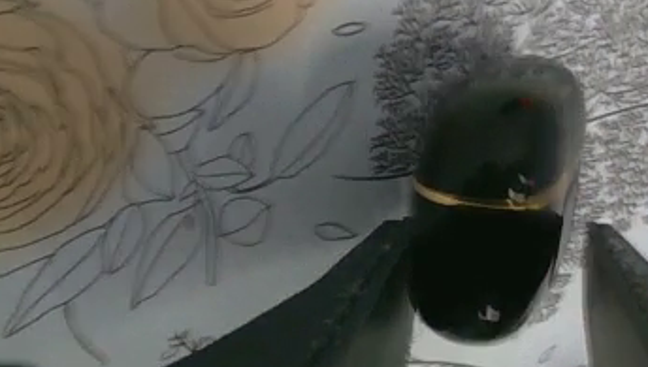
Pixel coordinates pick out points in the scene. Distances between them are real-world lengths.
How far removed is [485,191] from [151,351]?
6.0 cm

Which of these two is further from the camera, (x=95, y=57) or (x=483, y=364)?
(x=483, y=364)

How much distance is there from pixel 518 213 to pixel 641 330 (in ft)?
0.135

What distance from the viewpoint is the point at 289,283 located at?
0.151 meters

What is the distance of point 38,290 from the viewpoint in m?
0.130

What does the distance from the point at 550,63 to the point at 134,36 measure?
85 mm

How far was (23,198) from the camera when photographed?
0.125m

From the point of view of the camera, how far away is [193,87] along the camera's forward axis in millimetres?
130

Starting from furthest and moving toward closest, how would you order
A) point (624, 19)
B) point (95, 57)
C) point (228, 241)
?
1. point (624, 19)
2. point (228, 241)
3. point (95, 57)

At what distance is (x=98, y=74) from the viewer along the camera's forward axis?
0.123 meters

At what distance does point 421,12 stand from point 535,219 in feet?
0.143

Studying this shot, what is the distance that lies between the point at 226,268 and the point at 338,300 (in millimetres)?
45

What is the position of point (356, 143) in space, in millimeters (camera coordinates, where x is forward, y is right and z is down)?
(148, 7, -7)

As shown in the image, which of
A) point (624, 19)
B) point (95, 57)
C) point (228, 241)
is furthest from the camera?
point (624, 19)

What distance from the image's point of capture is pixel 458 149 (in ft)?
0.420

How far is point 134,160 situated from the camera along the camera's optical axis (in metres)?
0.130

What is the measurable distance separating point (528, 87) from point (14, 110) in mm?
74

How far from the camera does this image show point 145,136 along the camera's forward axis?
13.0 centimetres

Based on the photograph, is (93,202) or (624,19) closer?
(93,202)

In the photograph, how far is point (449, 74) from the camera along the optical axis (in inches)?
6.01

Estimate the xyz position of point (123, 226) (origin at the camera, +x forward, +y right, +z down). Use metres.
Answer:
(0.133, -0.029, 0.006)

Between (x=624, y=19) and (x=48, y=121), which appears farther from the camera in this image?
(x=624, y=19)

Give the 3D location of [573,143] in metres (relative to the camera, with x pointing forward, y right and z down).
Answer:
(0.134, 0.043, -0.007)
